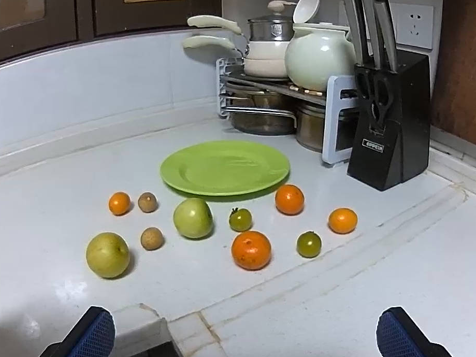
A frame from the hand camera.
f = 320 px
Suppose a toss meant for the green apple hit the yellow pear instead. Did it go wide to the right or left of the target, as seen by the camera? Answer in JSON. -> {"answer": "left"}
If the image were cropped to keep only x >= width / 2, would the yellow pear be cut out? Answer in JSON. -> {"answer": "yes"}
